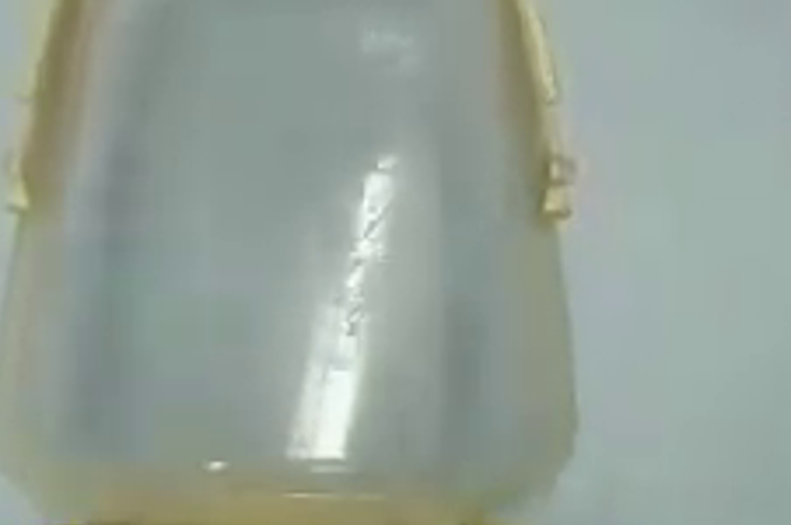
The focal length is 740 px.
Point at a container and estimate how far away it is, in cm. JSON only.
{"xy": [288, 348], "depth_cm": 19.0}
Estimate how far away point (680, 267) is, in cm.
21.3
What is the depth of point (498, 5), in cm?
24.3
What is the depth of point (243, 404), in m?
0.183
